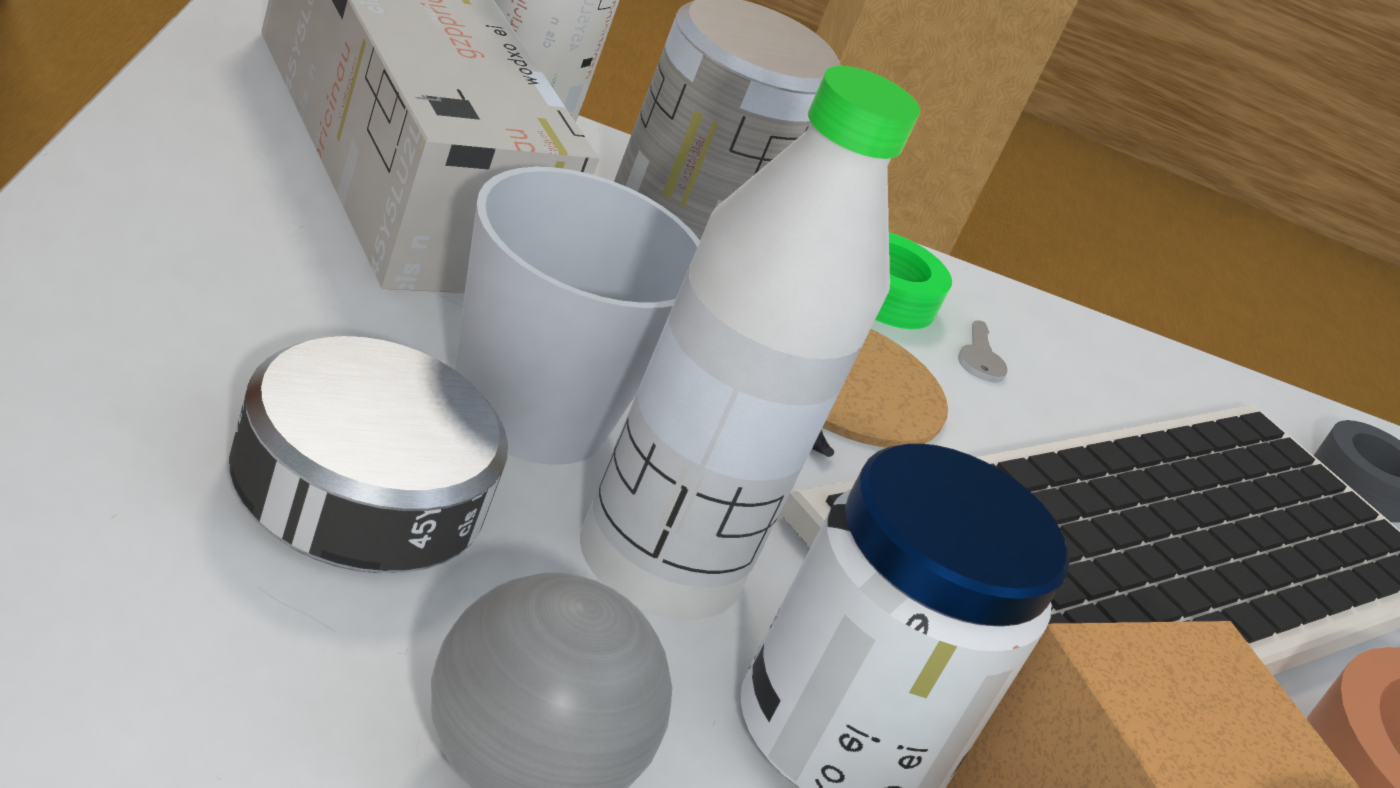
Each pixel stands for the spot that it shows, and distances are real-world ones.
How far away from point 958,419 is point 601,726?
0.334m

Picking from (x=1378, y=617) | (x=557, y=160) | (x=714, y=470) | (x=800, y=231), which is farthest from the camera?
(x=1378, y=617)

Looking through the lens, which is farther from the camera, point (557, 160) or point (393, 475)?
point (557, 160)

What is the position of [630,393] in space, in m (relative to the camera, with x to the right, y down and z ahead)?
(-0.024, 0.000, 0.621)

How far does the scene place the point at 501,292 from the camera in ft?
1.926

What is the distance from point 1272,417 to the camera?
34.00 inches

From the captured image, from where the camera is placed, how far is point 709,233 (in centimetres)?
53.2

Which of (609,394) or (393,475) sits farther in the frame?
(609,394)

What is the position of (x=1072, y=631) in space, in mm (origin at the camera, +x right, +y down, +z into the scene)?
(111, 71, 526)

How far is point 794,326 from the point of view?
20.50 inches

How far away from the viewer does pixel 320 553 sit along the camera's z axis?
54.1 centimetres

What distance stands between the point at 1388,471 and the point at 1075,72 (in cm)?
271.6

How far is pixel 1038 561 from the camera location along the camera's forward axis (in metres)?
0.507

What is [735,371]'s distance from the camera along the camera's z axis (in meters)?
0.532

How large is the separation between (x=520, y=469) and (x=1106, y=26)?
117.61 inches

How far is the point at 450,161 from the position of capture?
0.655 m

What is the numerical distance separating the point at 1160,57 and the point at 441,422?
3071mm
